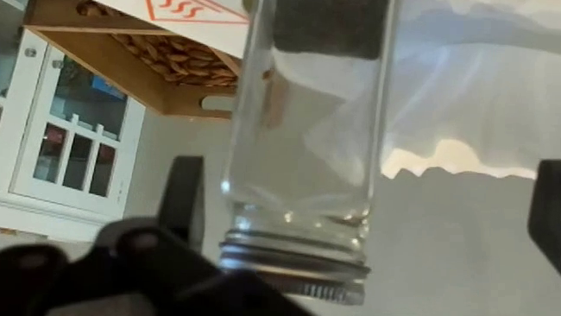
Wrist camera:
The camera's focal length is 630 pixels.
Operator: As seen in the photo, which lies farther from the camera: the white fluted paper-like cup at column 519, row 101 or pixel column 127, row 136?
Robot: Ranking the white fluted paper-like cup at column 519, row 101 and pixel column 127, row 136 by depth, the farther comes out as pixel column 127, row 136.
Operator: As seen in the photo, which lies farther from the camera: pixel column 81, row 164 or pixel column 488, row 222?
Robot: Ranking pixel column 81, row 164 and pixel column 488, row 222 by depth, the farther comes out as pixel column 81, row 164.
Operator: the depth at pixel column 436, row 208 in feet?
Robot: The distance between the lens and pixel column 436, row 208 is 6.0 feet.
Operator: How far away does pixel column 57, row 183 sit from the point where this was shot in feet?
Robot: From the lens, pixel column 57, row 183 is about 6.8 feet away.
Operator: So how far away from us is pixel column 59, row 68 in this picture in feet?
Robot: Measured from the camera, pixel column 59, row 68 is 6.7 feet away.
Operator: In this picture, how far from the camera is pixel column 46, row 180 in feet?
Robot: From the look of it, pixel column 46, row 180 is 6.6 feet from the camera.
